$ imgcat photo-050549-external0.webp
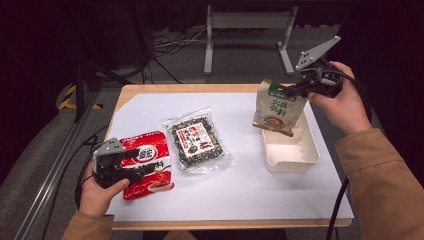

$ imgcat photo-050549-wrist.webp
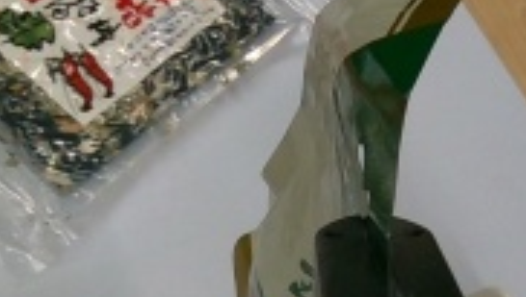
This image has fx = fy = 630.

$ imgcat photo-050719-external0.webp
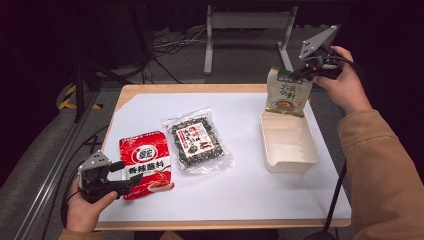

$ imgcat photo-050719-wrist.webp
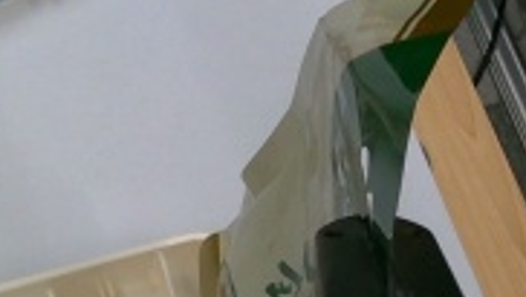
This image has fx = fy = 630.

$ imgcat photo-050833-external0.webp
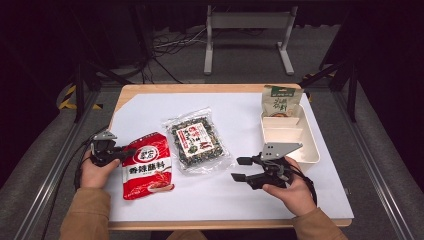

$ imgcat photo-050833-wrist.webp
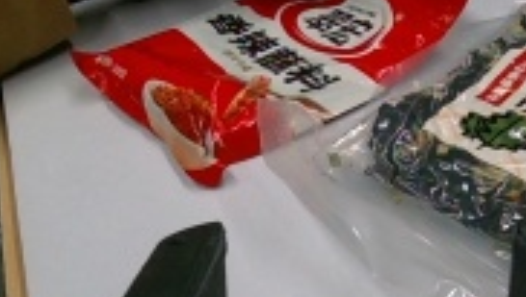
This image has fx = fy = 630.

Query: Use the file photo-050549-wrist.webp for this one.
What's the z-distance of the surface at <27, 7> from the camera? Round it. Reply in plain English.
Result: I'd say 40 centimeters.
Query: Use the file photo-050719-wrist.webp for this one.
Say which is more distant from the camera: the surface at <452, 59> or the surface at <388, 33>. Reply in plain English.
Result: The surface at <452, 59> is deeper.
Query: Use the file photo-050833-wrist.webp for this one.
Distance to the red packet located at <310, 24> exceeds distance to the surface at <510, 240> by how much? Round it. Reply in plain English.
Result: 17 centimeters behind.
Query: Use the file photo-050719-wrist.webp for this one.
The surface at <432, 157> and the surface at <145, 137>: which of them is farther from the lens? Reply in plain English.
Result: I think the surface at <432, 157>.
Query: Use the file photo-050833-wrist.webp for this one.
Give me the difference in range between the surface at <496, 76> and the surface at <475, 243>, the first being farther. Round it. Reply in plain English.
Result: Around 7 centimeters deeper.
